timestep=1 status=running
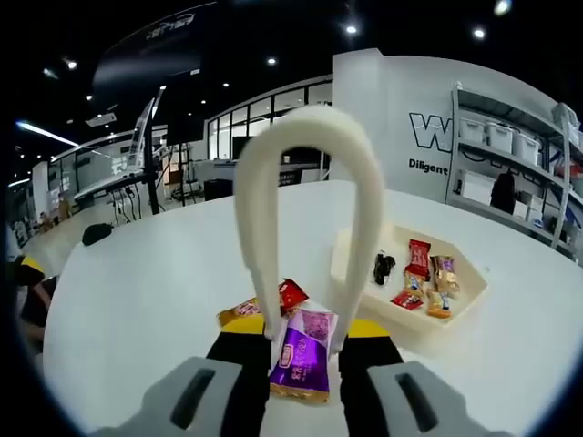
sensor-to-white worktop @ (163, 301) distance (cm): 15.8
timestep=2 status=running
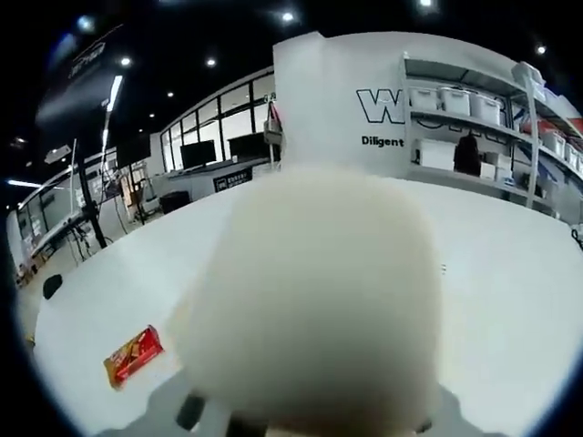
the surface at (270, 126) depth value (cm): 210.0
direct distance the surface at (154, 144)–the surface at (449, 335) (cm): 678.1
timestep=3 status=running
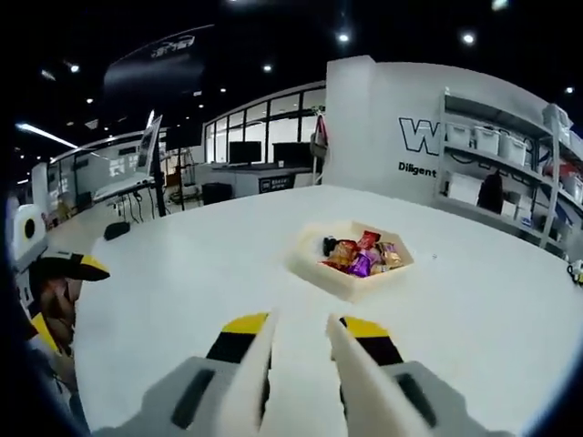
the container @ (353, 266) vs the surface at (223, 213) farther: surface at (223, 213)
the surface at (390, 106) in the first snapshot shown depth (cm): 187.7
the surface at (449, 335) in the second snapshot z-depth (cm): 12.1
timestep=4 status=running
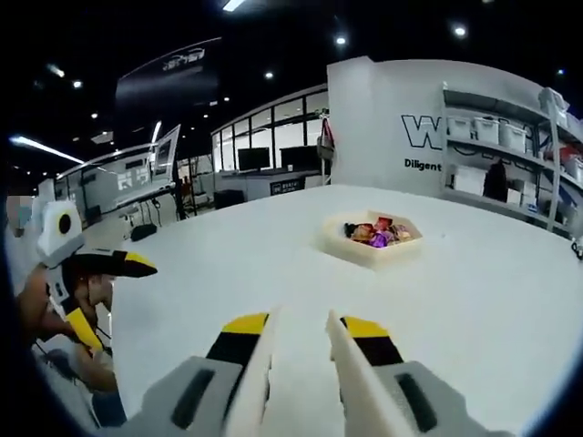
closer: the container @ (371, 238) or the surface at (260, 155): container @ (371, 238)
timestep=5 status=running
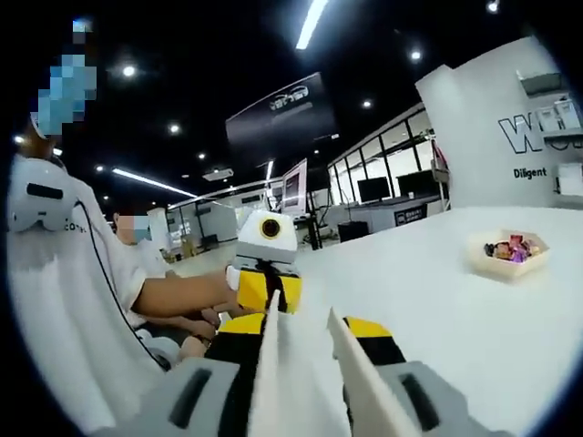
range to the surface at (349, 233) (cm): 264.0
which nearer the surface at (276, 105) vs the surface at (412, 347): surface at (412, 347)
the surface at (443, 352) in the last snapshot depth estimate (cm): 12.1
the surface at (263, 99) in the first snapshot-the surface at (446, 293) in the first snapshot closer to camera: surface at (446, 293) in the first snapshot
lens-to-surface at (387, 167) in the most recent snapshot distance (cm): 391.5
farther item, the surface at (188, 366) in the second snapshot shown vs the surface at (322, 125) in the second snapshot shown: surface at (322, 125) in the second snapshot shown
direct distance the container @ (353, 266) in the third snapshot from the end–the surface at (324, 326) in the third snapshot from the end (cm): 10.6
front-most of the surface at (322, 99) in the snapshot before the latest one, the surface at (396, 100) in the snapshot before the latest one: surface at (396, 100) in the snapshot before the latest one
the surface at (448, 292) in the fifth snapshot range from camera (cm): 21.5
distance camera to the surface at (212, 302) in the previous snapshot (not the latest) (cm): 21.4
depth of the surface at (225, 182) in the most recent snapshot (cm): 544.1
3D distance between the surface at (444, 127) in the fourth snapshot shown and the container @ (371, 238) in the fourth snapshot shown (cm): 184.8
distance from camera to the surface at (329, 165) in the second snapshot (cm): 233.5
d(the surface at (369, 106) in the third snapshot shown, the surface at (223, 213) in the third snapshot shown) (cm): 248.1
